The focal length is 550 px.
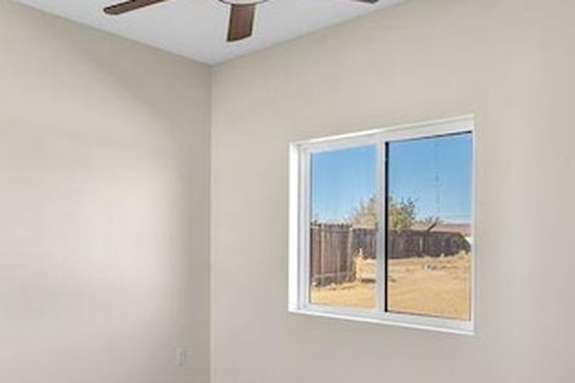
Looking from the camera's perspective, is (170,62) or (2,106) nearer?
(2,106)

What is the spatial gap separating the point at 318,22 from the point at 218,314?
218cm

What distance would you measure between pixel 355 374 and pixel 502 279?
1.05 m

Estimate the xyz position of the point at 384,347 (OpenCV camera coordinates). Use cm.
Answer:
(55, 94, 341)

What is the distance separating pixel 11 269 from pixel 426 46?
8.76ft

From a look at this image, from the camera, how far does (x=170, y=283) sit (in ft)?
12.9

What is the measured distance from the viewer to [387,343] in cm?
340

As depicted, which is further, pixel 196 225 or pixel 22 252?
pixel 196 225

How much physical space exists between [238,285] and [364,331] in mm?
1043

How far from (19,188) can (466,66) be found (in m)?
2.56

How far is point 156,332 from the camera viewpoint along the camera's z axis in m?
3.79

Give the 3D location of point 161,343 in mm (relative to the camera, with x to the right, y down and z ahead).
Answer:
(-910, 1101, 3823)

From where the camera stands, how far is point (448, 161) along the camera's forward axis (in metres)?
3.41

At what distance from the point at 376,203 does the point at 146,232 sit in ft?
5.08

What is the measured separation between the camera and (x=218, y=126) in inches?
170

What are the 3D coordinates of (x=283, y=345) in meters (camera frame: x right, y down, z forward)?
(-0.04, 1.07, 3.81)

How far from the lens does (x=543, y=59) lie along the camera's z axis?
3030mm

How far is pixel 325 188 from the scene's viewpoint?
3.93 m

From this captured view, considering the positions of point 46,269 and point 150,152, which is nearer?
point 46,269

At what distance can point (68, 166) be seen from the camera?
3296 mm

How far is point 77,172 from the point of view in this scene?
11.0 feet
